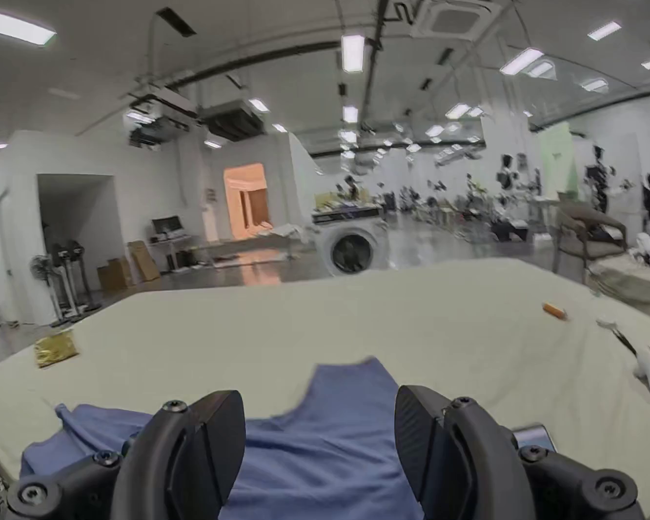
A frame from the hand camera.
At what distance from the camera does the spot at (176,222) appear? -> The spot at (176,222) sits about 6.03 m away.
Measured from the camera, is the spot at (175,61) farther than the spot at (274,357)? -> yes
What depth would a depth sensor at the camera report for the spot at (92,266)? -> 4.88 m, roughly.
